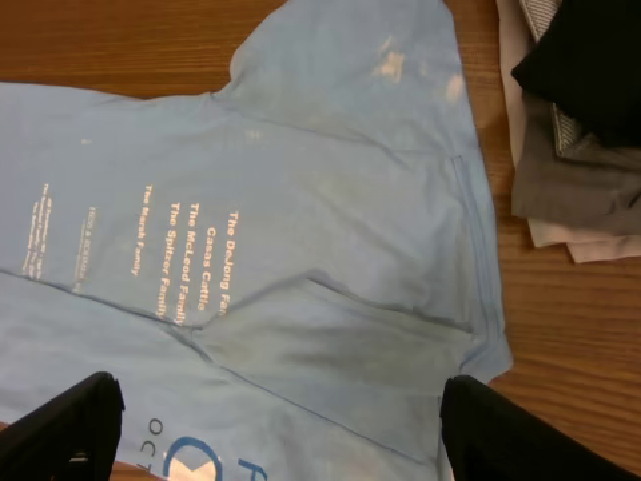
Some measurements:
Q: left/right distance from the fingertips to the black garment at pixel 618,62
[cm]
A: right by 15.9
Q: Which way is the cloth at pixel 594,246 from the gripper, left or right?
A: right
Q: Would the gripper still be short of the black garment at pixel 618,62 after advancing 6.6 cm in the direction it points?
A: Yes
Q: Advance the TCP 30 cm along its approach direction: would it remain short of the cloth at pixel 594,246?
A: No
